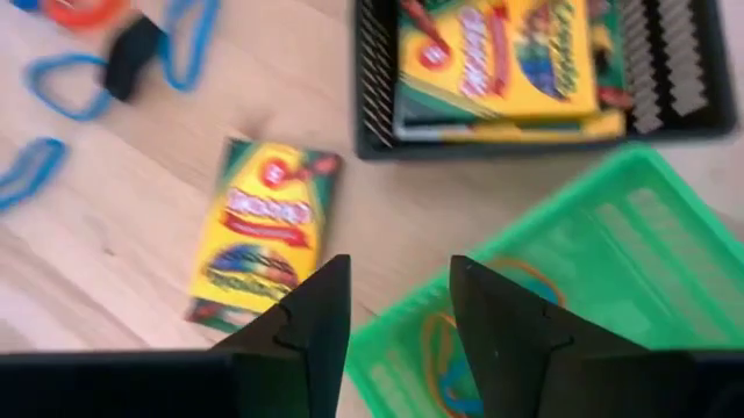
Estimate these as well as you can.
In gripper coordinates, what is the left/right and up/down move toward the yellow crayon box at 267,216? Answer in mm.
left 70; down 26
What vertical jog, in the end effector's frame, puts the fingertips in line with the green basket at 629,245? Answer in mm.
down 31
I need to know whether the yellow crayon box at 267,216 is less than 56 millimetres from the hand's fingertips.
nope
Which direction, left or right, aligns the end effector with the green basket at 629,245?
right
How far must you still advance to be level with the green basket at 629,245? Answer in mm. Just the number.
79
